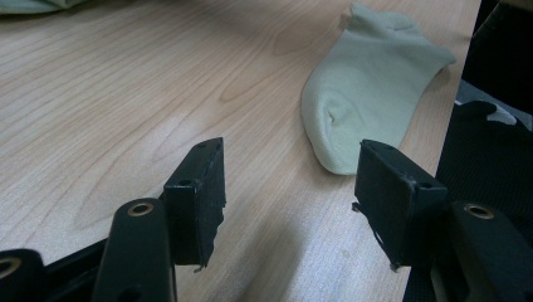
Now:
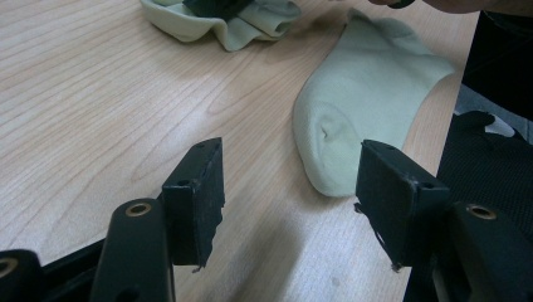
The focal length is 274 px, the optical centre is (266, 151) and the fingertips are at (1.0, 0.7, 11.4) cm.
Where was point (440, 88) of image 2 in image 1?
[442, 77]
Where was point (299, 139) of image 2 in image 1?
[308, 123]
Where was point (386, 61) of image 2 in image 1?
[389, 51]
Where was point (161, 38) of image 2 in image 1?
[174, 33]
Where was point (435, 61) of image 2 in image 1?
[436, 51]
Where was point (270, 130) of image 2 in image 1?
[280, 115]
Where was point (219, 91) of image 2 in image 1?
[230, 80]
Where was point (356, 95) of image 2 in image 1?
[361, 82]
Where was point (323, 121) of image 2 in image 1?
[330, 106]
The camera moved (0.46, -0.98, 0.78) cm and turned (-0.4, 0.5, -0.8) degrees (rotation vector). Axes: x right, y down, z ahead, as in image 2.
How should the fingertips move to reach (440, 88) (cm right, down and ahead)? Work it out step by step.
In image 1: (442, 77)
Lens distortion: small
Corrected for the turn = (442, 77) rotated by (0.4, -0.5, 0.8) degrees = (440, 78)
Disparity in y = 78 - 88 = -10 px
Pixels from centre = 78 - 151 = -73 px
Depth = (focal length × move down - pixels from centre × move ahead) / disparity = (274 × (-0.98) - (-73) × 0.78) / (-10) = (-268.52 - (-56.94)) / (-10) = -211.58 / (-10) = 21.2 cm
Right of the camera = (x - centre x) × depth / focal length = (440 - 266) × 21.2 / 274 = 13.5 cm
Down from the camera = (y - centre y) × depth / focal length = (88 - 151) × 21.2 / 274 = -4.9 cm
Offset = (right, down, depth) - fingertips = (13.5, -4.9, 21.2) - (1.0, 0.7, 11.4) = (12.5, -5.6, 9.8) cm
Between the fingers? no
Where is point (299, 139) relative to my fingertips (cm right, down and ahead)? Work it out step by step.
In image 1: (308, 123)
Lens distortion: small
Corrected for the turn = (308, 123) rotated by (0.4, -0.5, 0.8) degrees = (306, 122)
Disparity in y = 122 - 139 = -17 px
Pixels from centre = 122 - 151 = -29 px
Depth = (focal length × move down - pixels from centre × move ahead) / disparity = (274 × (-0.98) - (-29) × 0.78) / (-17) = (-268.52 - (-22.62)) / (-17) = -245.9 / (-17) = 14.5 cm
Right of the camera = (x - centre x) × depth / focal length = (299 - 266) × 14.5 / 274 = 1.7 cm
Down from the camera = (y - centre y) × depth / focal length = (139 - 151) × 14.5 / 274 = -0.6 cm
Offset = (right, down, depth) - fingertips = (1.7, -0.6, 14.5) - (1.0, 0.7, 11.4) = (0.7, -1.3, 3.1) cm
Between the fingers? no
